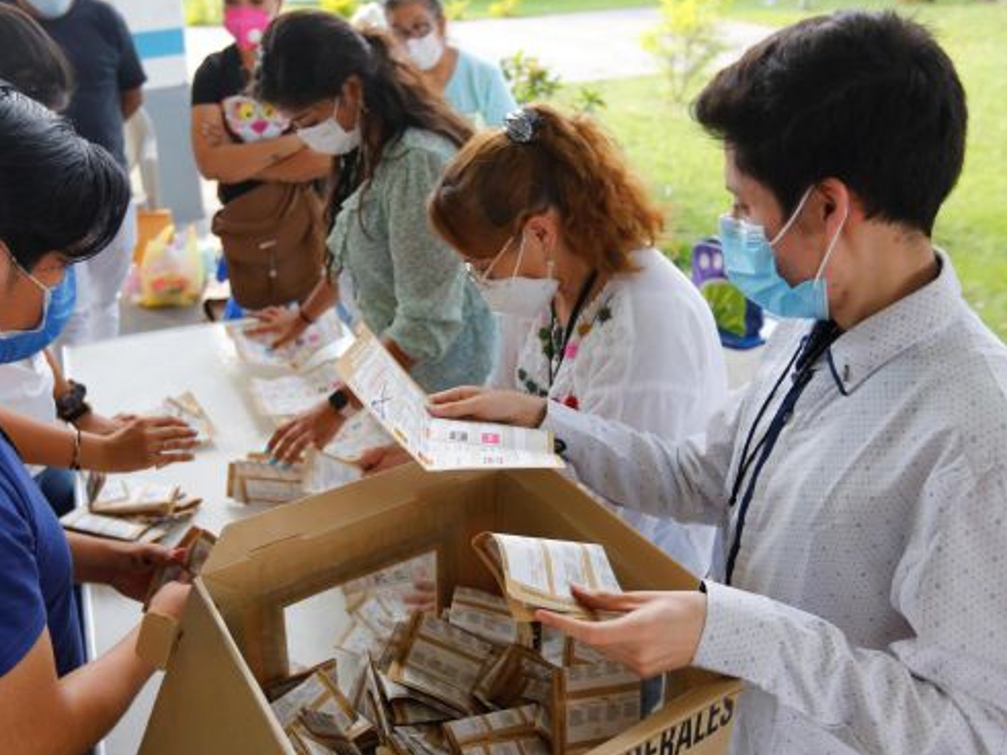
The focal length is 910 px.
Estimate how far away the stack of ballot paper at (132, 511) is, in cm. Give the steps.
Endpoints: (76, 498), (201, 503)
Physical size ≈ 24.5 cm
Size in pixels = √((201 - 76)² + (503 - 498)²) = 125 px
Depth = focal length · physical size / size in pixels = 910 · 24.5 / 125 = 178.4 cm
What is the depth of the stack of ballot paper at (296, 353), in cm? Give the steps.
Endpoints: (231, 344), (351, 335)
Physical size ≈ 33.4 cm
Size in pixels = √((351 - 231)² + (344 - 335)²) = 120 px
Depth = focal length · physical size / size in pixels = 910 · 33.4 / 120 = 253.3 cm
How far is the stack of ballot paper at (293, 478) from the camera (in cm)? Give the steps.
Endpoints: (226, 479), (361, 476)
Physical size ≈ 27.6 cm
Size in pixels = √((361 - 226)² + (479 - 476)²) = 135 px
Depth = focal length · physical size / size in pixels = 910 · 27.6 / 135 = 186.0 cm
